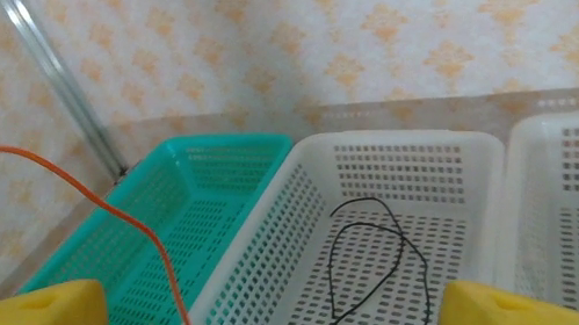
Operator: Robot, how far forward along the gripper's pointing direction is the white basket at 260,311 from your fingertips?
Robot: roughly 30.1 cm
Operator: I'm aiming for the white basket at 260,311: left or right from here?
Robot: left
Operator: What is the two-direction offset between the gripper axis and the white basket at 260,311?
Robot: left: 1.3 cm and down: 33.3 cm
